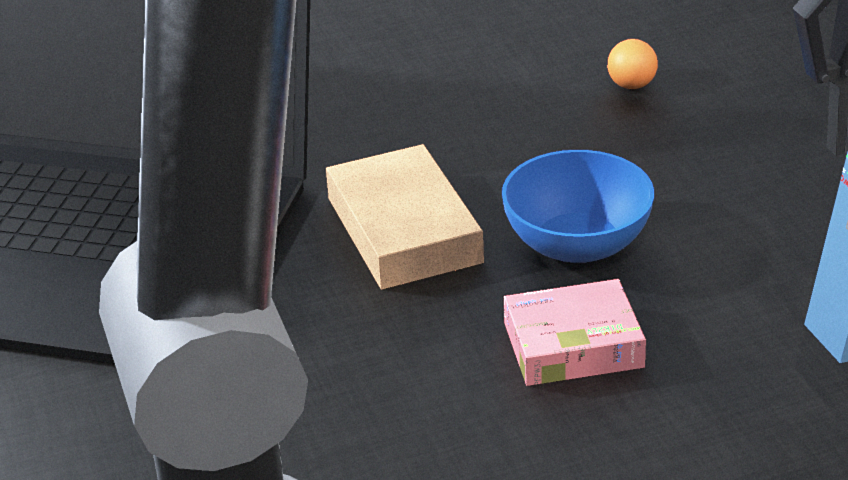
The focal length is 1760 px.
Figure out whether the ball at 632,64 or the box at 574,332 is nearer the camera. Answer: The box.
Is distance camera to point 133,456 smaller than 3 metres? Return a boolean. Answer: True
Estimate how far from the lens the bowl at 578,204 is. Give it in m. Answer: 1.37 metres.
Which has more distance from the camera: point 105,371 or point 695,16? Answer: Point 695,16.
